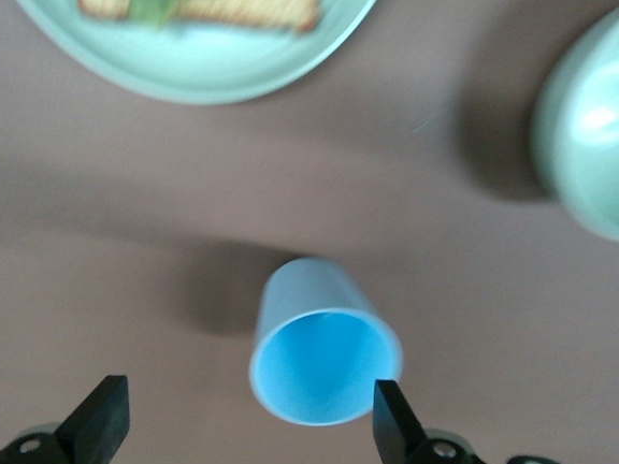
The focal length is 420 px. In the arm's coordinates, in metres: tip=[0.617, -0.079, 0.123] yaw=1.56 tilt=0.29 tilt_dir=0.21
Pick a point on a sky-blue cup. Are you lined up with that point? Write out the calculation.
Sky-blue cup: at (324, 347)
Where the gripper would land: (250, 266)
Error right in the picture ≈ 0.048 m
Error up in the picture ≈ -0.050 m
Picture right, in the arm's axes = (cos(yaw), sin(yaw)) = (cos(1.56), sin(1.56)) = (0.011, 1.000)
Picture up, in the arm's axes = (-sin(yaw), cos(yaw)) = (-1.000, 0.011)
Move = error right × picture right + error up × picture up = 0.048 × (0.011, 1.000) + (-0.050) × (-1.000, 0.011) = (0.051, 0.047) m
New position = tip + move = (0.617, -0.079) + (0.051, 0.047) = (0.668, -0.032) m
Length of the move = √(0.051² + 0.047²) = 0.069 m
Lined up (within 0.02 m)? 0.069 ≥ 0.02, so no
